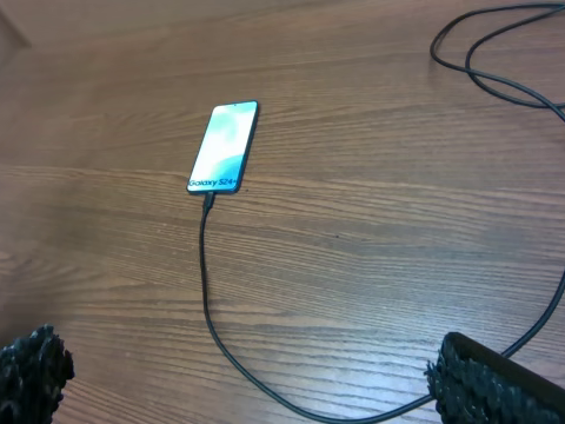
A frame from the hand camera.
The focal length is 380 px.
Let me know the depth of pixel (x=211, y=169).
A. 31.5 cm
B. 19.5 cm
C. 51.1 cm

C

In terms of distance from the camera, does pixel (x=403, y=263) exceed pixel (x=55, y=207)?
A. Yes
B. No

B

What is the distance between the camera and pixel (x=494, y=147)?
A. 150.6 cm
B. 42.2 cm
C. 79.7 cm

B

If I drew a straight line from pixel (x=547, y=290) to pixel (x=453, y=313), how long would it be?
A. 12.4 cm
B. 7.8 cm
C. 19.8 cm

B

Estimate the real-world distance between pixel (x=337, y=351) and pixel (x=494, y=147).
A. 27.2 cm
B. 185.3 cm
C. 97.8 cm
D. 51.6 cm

A

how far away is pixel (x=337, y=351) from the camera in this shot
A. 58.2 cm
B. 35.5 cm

B

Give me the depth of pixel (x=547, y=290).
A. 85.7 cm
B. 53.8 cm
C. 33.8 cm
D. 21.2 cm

C

